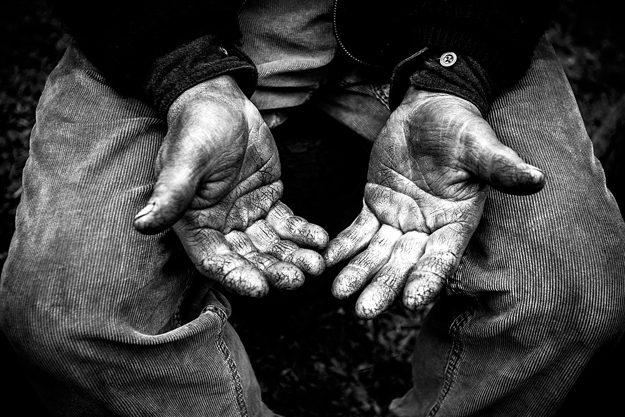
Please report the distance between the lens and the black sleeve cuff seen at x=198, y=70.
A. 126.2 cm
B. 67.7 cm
B.

